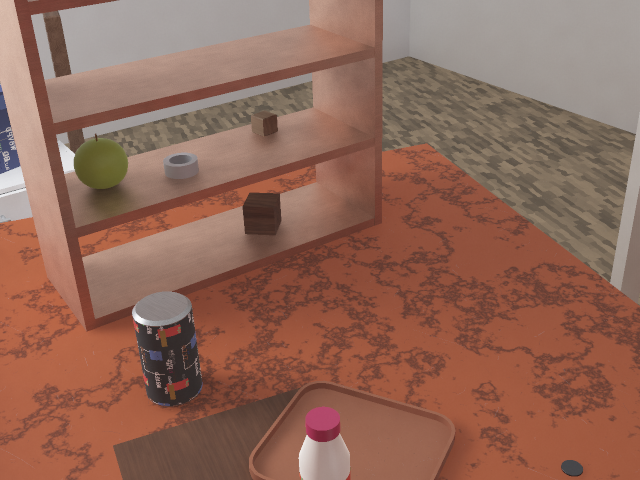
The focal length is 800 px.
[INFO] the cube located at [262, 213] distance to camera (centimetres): 123
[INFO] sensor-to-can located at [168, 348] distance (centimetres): 88
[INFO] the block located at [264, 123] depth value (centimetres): 122
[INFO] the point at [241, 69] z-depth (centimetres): 108
